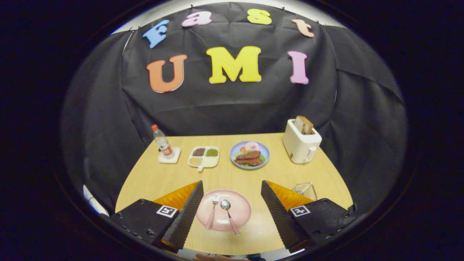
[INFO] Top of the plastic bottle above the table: 225mm.
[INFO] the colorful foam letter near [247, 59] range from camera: 613mm.
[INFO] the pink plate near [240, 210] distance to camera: 329mm.
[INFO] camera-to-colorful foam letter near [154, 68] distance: 548mm.
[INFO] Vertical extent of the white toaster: 179mm.
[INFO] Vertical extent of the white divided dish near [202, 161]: 18mm.
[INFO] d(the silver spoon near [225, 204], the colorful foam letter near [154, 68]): 1009mm.
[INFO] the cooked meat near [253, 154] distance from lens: 561mm.
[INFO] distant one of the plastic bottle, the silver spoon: The plastic bottle.
